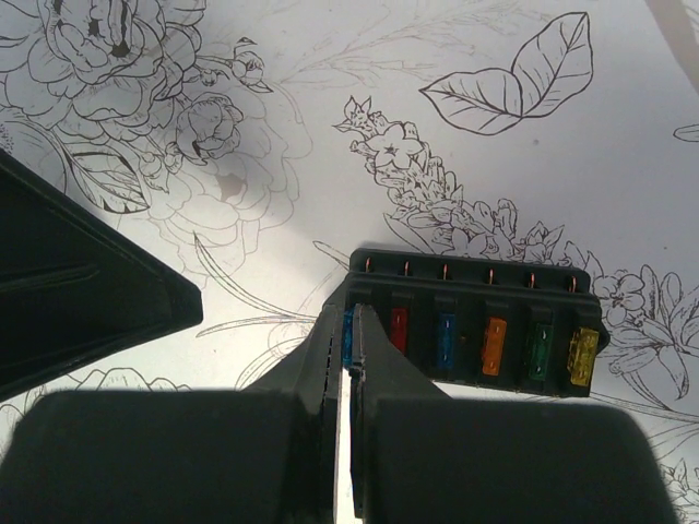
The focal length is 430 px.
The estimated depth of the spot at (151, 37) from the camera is 185 millimeters.
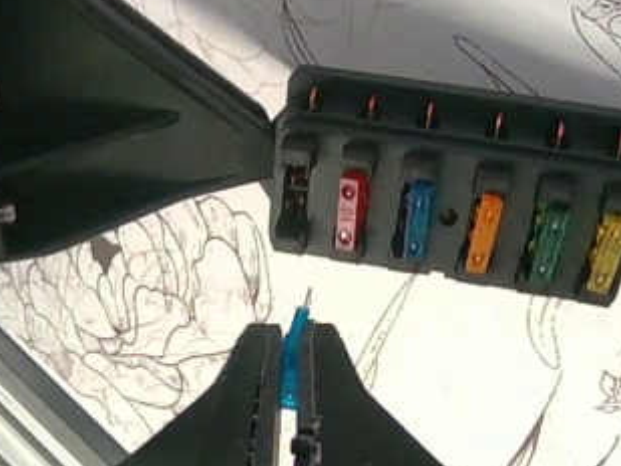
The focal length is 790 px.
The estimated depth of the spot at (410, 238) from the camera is 208 millimeters.
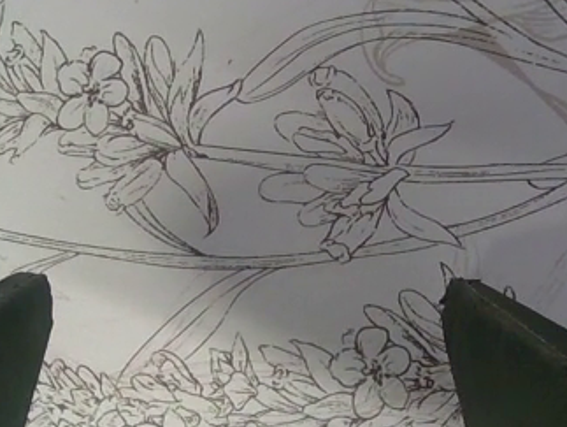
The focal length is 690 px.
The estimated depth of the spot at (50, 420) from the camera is 188 millimeters.
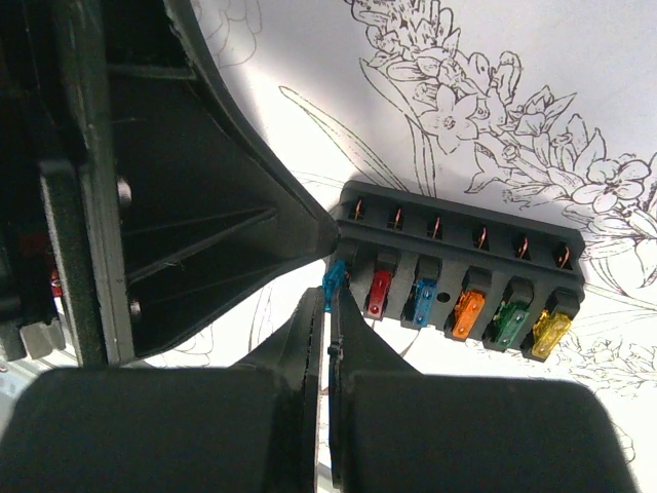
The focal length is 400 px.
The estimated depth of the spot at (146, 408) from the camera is 32 millimeters.
